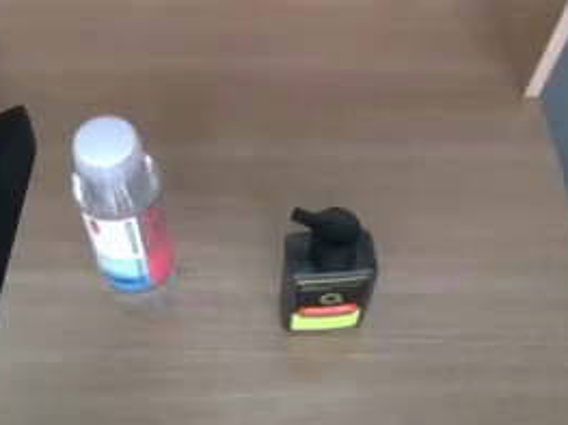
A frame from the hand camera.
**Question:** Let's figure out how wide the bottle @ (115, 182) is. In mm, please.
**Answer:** ~50 millimetres

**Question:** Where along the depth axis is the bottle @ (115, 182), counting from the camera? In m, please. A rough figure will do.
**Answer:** ~0.42 metres

